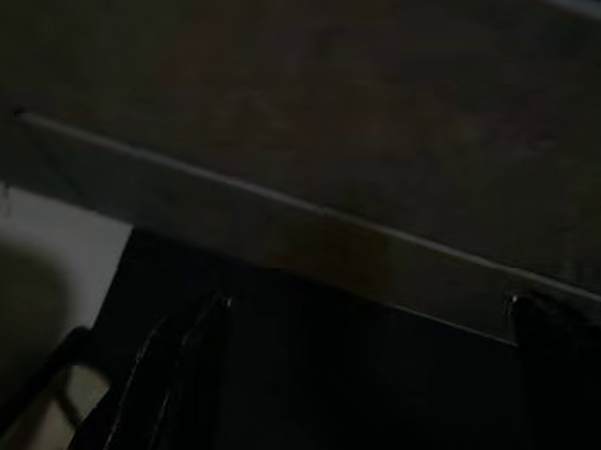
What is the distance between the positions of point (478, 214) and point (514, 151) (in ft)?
0.271

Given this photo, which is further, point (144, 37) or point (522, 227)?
point (522, 227)

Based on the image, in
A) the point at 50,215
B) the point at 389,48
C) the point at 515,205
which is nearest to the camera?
the point at 389,48

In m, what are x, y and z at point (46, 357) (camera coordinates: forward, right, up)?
(0.643, -0.275, -0.144)

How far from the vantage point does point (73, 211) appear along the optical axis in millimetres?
695

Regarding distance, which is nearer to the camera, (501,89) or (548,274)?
(501,89)

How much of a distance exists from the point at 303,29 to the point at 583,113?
4.51 inches

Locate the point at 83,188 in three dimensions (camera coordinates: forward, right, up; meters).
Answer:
(0.609, -0.221, 0.038)

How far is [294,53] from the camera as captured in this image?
24.7cm

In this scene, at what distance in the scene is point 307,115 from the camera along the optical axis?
29.3 cm

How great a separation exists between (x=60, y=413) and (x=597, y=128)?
558 millimetres

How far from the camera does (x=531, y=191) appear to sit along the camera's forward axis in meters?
0.295

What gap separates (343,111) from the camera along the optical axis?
278 millimetres

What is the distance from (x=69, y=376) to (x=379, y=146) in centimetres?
45.8

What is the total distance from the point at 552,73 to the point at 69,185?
1.715 ft

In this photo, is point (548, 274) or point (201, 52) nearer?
point (201, 52)

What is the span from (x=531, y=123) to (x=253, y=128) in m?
0.149

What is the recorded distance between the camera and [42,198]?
2.288 feet

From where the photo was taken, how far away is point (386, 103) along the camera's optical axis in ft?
0.859

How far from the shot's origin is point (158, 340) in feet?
0.292

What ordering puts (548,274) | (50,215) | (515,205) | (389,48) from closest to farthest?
(389,48) → (515,205) → (548,274) → (50,215)

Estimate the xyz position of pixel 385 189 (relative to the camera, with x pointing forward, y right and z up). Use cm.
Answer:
(35.2, 5.1, 2.2)

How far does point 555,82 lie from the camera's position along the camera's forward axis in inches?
8.36
